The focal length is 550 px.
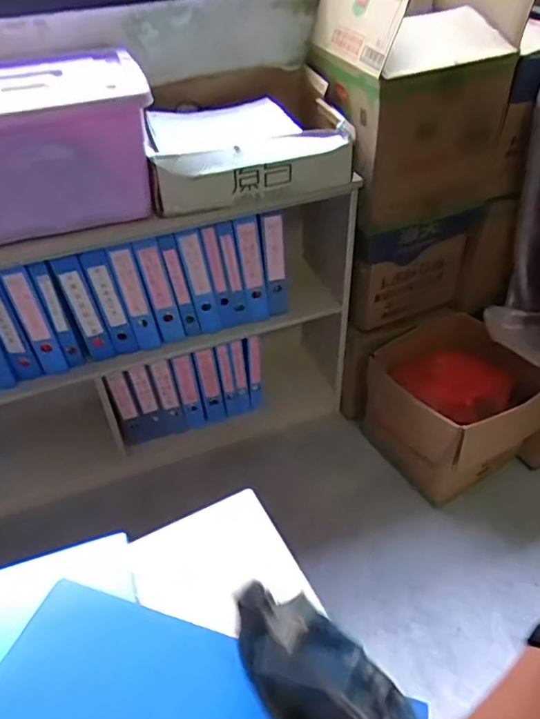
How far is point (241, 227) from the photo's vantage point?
1.244 meters

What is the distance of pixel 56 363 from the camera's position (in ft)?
4.330

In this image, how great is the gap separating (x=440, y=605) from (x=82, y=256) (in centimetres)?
116.1

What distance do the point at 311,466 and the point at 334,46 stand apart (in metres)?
1.149

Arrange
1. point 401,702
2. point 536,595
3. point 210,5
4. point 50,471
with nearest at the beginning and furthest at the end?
point 401,702, point 210,5, point 536,595, point 50,471

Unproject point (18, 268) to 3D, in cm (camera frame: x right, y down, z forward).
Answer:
(-52.0, -19.0, 113.6)

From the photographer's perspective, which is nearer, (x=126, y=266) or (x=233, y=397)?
(x=126, y=266)

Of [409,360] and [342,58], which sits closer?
[342,58]

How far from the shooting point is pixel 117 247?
1.171m

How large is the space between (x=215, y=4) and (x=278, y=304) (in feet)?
2.222

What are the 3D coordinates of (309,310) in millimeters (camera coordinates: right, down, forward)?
(108, -132, 1491)

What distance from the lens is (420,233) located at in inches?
52.73

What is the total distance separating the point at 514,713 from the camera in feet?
1.066

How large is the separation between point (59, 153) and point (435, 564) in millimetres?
1262

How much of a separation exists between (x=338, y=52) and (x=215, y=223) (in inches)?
17.48

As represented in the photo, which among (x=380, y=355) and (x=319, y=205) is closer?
(x=319, y=205)

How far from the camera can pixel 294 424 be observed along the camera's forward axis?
1.752 m

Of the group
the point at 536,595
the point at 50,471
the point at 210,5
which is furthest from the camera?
the point at 50,471

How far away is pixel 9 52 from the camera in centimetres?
112.8

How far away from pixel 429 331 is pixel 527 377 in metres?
0.270

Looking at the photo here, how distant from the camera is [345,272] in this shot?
4.776ft

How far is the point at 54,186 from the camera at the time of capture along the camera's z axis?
1049 millimetres

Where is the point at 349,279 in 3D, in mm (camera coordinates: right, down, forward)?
(216, -216, 1481)
